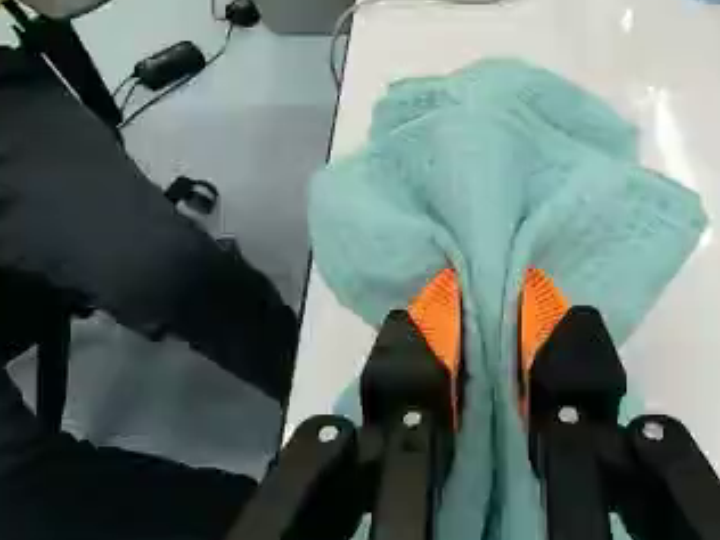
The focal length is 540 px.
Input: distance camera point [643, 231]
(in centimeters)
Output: 18.7cm
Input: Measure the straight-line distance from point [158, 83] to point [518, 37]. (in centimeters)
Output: 146.5cm
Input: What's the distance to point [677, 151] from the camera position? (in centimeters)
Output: 33.6cm
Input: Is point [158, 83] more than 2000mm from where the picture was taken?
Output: no
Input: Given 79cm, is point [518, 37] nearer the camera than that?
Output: yes
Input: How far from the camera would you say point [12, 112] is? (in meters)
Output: 0.598m
